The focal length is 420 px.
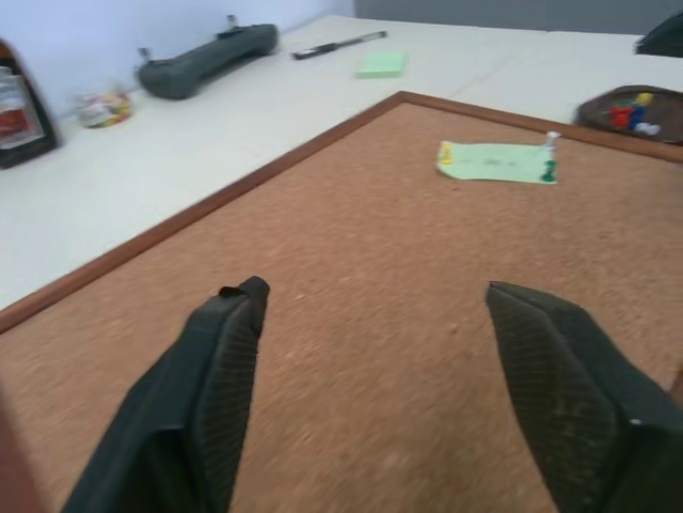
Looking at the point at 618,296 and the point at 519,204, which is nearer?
the point at 618,296

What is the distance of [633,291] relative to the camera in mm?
192

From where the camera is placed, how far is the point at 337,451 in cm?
15.3

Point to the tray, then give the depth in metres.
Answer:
(631,112), 0.322 metres

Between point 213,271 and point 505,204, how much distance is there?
17.7cm

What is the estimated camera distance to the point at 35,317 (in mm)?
229

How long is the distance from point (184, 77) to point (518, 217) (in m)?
0.44

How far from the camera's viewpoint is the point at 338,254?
0.24 m

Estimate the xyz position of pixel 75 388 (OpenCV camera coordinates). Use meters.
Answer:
(-0.122, 0.059, 0.189)

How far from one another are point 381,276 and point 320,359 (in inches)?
2.29

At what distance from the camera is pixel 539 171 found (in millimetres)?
276

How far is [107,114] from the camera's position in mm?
469

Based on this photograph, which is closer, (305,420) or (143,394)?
(143,394)

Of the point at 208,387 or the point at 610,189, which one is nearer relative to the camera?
the point at 208,387

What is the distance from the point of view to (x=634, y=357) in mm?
168

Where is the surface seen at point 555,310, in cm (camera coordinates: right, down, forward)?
(4.0, 1.0, 7.8)

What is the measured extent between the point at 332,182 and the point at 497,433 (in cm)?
19.9

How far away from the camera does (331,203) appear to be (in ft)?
0.91
